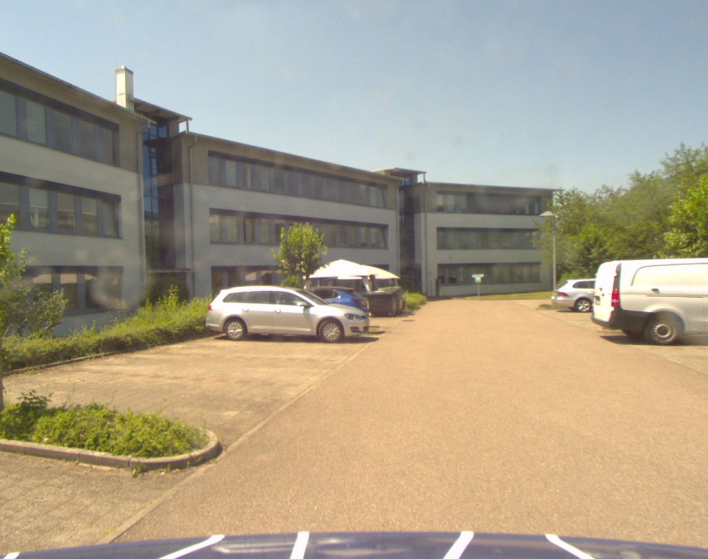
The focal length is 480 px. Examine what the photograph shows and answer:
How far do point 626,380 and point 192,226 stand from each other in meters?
21.9

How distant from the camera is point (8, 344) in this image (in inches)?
366

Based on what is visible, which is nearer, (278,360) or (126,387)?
(126,387)

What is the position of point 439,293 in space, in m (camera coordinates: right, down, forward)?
(6.88, 1.23, 41.44)

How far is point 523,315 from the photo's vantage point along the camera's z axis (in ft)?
71.7

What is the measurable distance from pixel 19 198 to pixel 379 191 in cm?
2701

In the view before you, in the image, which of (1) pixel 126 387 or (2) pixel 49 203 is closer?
(1) pixel 126 387

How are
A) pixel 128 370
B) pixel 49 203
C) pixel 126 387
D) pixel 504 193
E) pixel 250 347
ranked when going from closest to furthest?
pixel 126 387 < pixel 128 370 < pixel 250 347 < pixel 49 203 < pixel 504 193

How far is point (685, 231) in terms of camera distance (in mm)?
13410

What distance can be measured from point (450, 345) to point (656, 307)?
4382mm

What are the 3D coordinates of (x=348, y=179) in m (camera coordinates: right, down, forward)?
(-0.61, -7.23, 35.74)

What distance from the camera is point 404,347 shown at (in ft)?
40.3

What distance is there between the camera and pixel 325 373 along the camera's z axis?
8942 millimetres

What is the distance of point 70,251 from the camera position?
59.4ft

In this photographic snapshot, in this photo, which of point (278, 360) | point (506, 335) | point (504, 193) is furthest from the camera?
point (504, 193)

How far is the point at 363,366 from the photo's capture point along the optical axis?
9707 mm

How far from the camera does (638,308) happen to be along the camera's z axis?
1114 centimetres

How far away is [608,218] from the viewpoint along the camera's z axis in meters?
32.4

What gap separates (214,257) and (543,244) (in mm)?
26746

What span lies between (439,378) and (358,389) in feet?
5.17

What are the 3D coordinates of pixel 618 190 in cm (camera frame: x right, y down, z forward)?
(1990, -674, 3966)

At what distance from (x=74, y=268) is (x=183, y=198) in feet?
26.5

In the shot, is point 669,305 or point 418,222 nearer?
point 669,305
